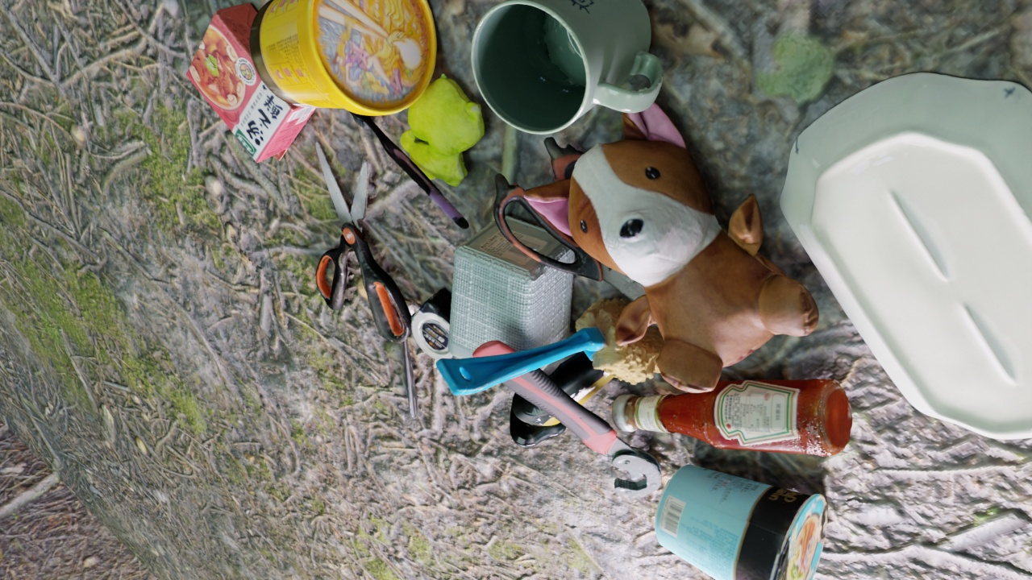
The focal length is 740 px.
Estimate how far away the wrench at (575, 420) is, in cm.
66.1
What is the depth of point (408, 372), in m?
0.846
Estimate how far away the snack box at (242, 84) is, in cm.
73.4
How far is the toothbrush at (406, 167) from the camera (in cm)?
65.4
